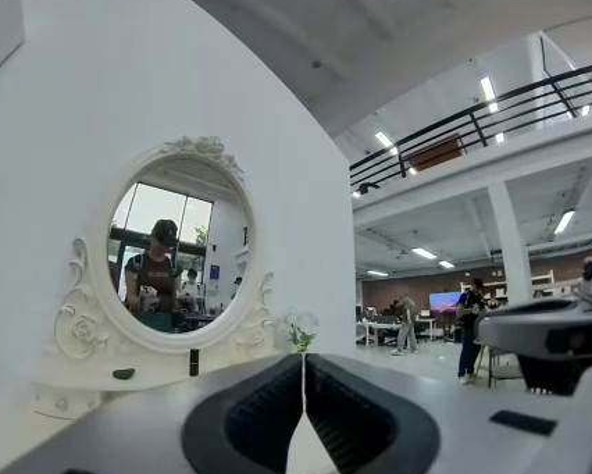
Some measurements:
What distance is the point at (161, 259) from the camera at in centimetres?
56.2 cm
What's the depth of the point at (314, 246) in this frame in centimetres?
95.7 cm
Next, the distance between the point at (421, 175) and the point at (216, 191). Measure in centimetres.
297.9 cm
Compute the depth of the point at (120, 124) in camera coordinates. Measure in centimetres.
50.3 cm
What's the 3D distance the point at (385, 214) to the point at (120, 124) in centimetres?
328.6 cm
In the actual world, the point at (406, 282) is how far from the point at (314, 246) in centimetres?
576.2 cm
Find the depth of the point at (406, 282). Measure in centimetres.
560.7 cm
